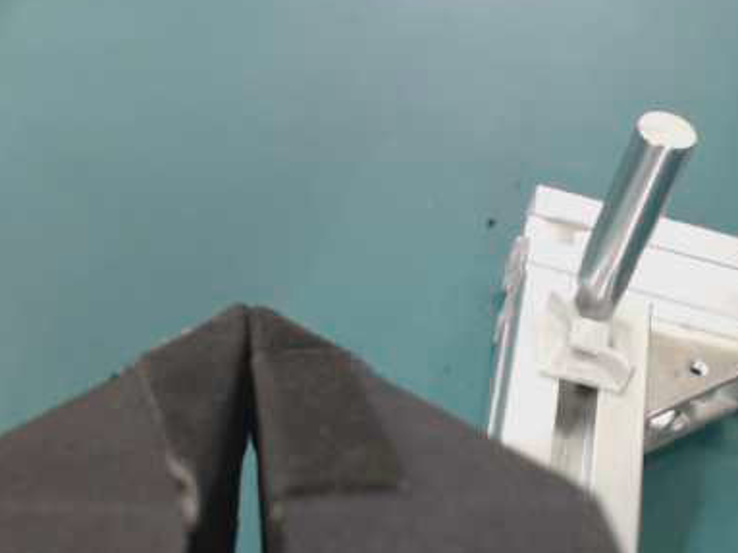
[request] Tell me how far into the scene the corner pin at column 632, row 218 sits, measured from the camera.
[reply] The depth is 25.6 centimetres.
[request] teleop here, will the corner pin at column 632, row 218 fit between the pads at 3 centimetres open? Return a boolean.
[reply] true
